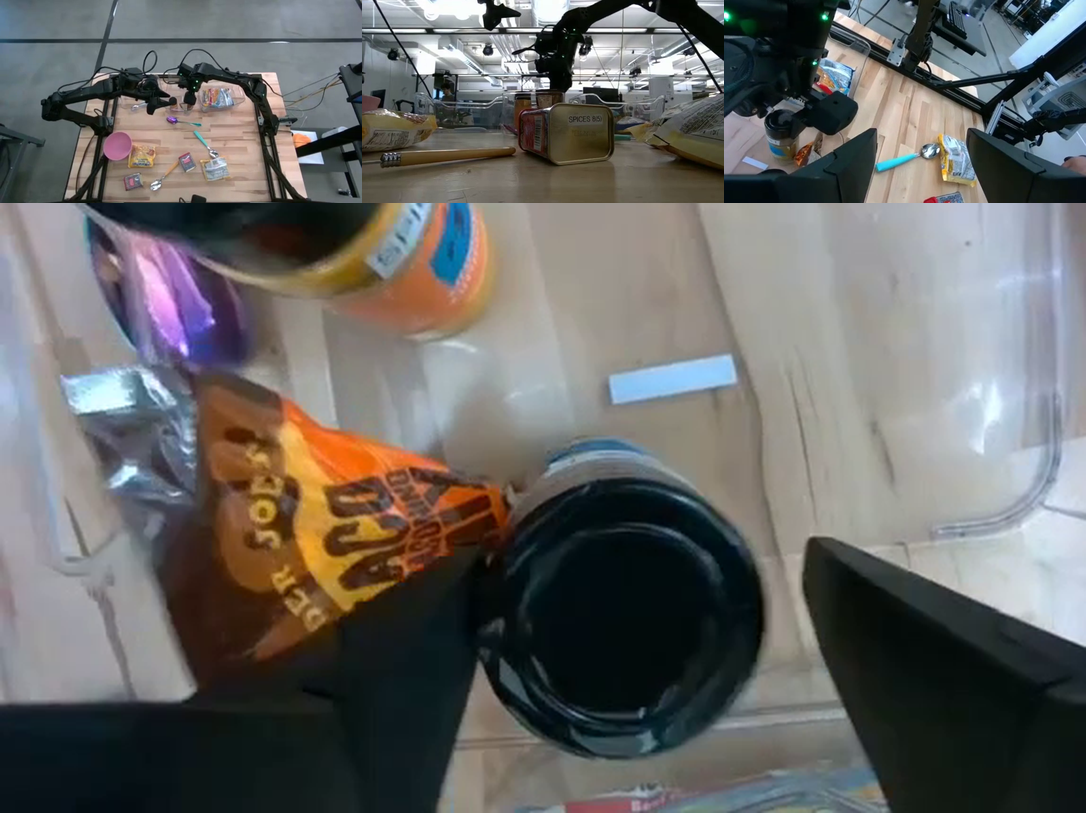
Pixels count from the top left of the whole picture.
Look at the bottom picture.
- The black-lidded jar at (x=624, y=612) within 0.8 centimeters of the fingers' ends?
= no
